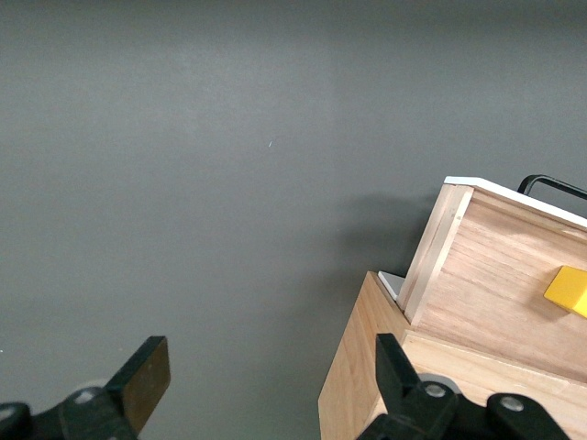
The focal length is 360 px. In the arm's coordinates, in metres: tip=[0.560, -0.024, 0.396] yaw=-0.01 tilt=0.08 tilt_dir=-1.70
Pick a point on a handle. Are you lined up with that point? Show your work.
Handle: at (548, 181)
Going straight down, the gripper lands at: (292, 219)
Gap right in the image ≈ 0.302 m
Gap up in the image ≈ 0.063 m
Image right, in the arm's axes = (cos(yaw), sin(yaw)) = (cos(-0.01), sin(-0.01)) = (1.000, -0.010)
Image up, in the arm's axes = (-sin(yaw), cos(yaw)) = (0.010, 1.000)
Move = gap right * image right + gap up * image up = 0.302 * (1.000, -0.010) + 0.063 * (0.010, 1.000) = (0.303, 0.060) m
New position = tip + move = (0.560, -0.024) + (0.303, 0.060) = (0.863, 0.036) m
Length of the move = sqrt(0.303^2 + 0.060^2) = 0.309 m
Lined up (within 0.02 m)? 0.309 >= 0.02, so no
